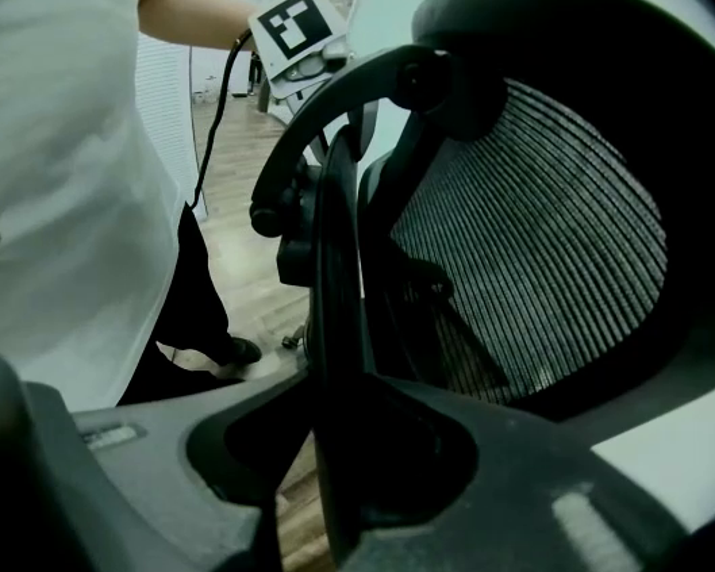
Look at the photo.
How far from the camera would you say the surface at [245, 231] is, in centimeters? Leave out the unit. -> 144.5
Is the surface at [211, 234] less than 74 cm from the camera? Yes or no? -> no
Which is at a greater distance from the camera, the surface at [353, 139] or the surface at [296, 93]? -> surface at [353, 139]
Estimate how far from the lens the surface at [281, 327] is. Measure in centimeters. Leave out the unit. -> 118.3
